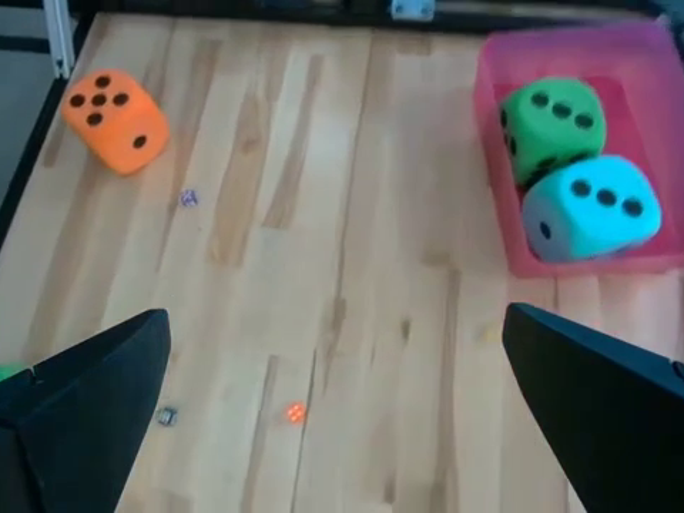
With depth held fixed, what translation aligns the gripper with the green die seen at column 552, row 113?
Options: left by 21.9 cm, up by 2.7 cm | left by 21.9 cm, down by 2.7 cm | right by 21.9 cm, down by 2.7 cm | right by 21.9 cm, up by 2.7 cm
right by 21.9 cm, up by 2.7 cm
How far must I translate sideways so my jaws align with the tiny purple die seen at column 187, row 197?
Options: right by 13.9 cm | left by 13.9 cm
left by 13.9 cm
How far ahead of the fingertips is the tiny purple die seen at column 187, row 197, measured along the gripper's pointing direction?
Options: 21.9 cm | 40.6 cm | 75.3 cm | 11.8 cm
40.6 cm
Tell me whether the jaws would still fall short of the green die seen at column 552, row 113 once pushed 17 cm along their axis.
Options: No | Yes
Yes
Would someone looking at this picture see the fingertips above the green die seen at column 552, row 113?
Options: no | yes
no
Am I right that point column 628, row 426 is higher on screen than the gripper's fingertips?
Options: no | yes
no
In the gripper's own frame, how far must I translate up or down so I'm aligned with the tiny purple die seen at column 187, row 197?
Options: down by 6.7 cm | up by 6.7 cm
down by 6.7 cm
